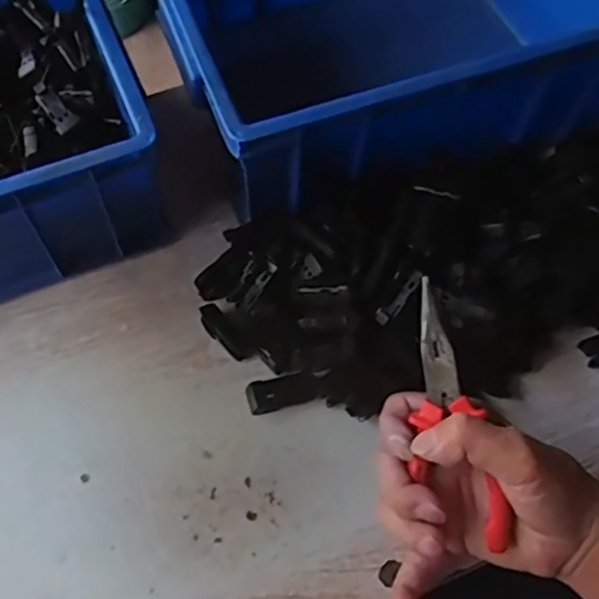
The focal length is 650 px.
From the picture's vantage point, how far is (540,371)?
47.1 centimetres

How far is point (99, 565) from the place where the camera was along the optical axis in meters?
0.41

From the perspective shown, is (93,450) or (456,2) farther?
(456,2)

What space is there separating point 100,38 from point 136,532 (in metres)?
0.34

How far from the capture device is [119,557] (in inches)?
16.08

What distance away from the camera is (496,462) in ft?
1.18

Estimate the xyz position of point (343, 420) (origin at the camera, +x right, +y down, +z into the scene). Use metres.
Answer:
(0.028, 0.082, 0.450)

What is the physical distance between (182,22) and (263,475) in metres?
0.33

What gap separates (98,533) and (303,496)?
5.27 inches

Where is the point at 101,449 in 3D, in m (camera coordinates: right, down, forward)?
(-0.136, 0.102, 0.437)

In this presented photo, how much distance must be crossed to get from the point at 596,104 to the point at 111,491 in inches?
19.39

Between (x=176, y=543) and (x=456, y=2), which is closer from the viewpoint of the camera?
(x=176, y=543)

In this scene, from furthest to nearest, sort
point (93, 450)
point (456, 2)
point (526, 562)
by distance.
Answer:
1. point (456, 2)
2. point (93, 450)
3. point (526, 562)

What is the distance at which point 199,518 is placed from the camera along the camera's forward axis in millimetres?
422

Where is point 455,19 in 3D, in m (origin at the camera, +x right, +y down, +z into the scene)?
(0.156, -0.283, 0.652)

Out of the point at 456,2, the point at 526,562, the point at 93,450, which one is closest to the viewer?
the point at 526,562

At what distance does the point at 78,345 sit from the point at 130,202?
0.11 meters

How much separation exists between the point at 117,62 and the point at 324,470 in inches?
12.37

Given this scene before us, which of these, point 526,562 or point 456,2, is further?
point 456,2

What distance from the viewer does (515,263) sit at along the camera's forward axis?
484 mm

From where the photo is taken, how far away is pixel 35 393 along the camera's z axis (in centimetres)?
45.3

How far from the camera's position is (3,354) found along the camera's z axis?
46.6 centimetres

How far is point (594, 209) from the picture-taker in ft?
1.72
